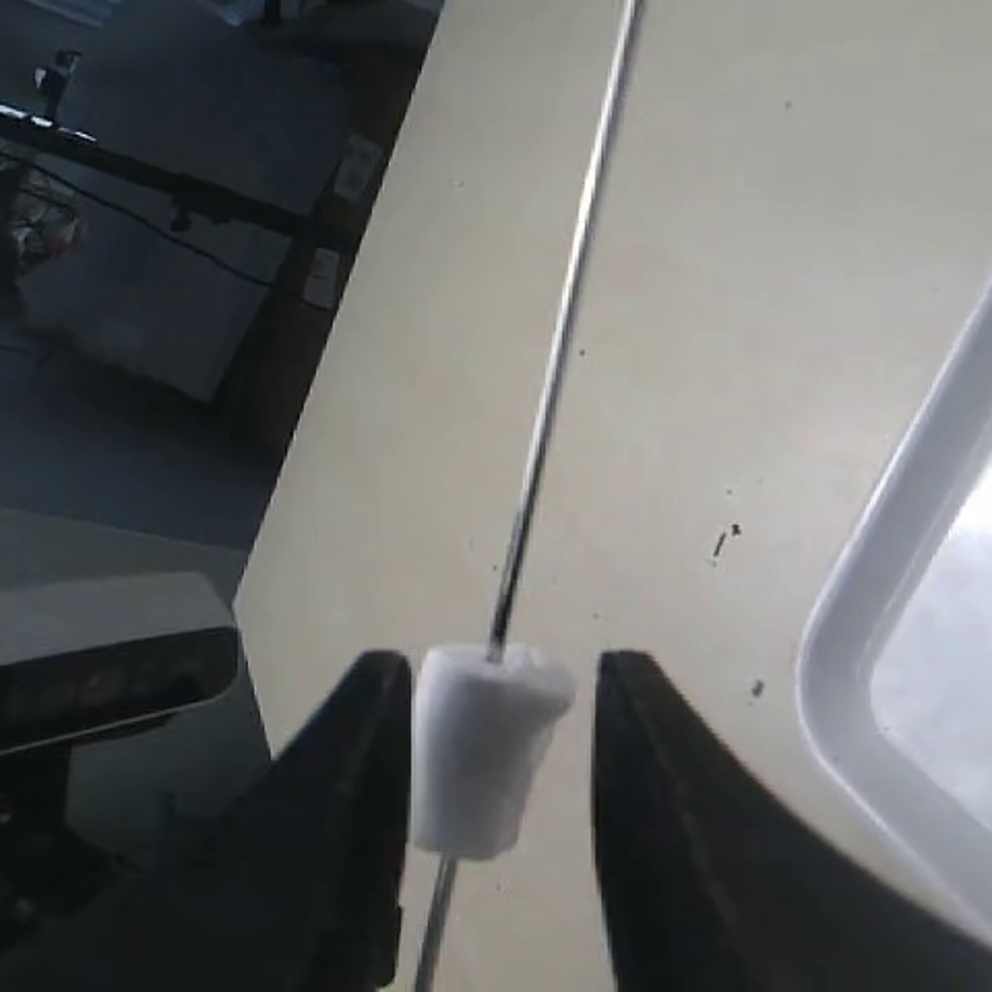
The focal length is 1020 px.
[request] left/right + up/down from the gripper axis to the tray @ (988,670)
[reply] Right 108 mm; down 53 mm
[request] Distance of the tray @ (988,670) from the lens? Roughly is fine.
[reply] 227 mm
